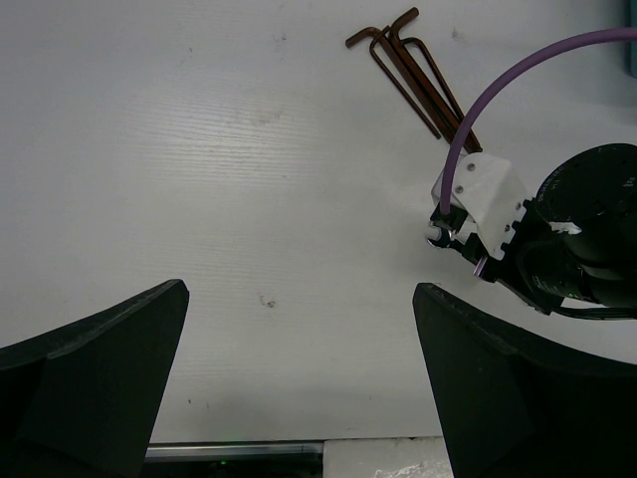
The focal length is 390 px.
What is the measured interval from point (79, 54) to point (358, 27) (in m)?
0.281

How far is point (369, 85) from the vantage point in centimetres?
40.7

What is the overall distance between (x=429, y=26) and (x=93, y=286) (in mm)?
438

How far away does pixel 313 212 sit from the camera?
39.6 cm

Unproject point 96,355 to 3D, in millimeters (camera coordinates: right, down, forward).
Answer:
(-50, 25, 89)

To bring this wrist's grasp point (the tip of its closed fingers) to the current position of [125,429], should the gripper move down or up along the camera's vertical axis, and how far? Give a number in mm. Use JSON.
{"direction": "down", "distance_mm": 32}

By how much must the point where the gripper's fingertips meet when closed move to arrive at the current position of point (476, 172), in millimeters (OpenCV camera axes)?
(122, -69, 129)

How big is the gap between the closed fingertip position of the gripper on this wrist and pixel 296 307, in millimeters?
246

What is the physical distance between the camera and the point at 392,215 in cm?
40.7

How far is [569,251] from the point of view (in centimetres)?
24.3

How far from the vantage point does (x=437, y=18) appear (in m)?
0.420

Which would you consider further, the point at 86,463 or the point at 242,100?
the point at 242,100

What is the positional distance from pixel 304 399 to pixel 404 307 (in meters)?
0.139

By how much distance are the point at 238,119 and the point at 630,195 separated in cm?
32.3

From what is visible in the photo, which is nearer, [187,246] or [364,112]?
[187,246]

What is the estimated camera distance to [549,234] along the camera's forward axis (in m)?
0.285

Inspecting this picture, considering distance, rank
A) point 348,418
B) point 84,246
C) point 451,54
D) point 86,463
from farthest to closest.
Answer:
point 451,54 → point 348,418 → point 84,246 → point 86,463

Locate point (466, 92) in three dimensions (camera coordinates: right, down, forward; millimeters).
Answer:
(166, -167, 421)

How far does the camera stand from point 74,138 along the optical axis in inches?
14.53

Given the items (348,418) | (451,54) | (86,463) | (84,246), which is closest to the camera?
(86,463)

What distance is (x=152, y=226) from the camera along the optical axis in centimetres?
37.6

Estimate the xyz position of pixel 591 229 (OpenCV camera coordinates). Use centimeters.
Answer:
(14.8, -0.8, 20.5)

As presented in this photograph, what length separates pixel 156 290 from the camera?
0.426ft

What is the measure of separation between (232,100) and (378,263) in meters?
0.222

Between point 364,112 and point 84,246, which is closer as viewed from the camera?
point 84,246

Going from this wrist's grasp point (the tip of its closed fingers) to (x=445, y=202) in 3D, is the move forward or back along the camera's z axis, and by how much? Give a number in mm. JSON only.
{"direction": "forward", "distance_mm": 130}

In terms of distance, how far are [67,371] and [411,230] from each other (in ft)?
1.201
